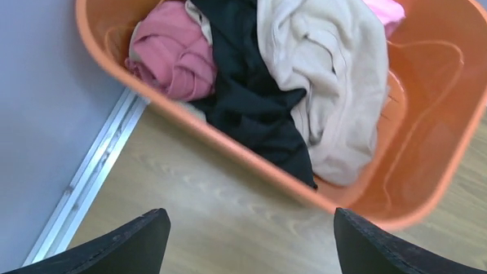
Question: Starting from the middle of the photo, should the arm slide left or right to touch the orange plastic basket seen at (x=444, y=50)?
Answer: right

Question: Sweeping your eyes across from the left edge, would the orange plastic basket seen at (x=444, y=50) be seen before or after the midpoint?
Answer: after

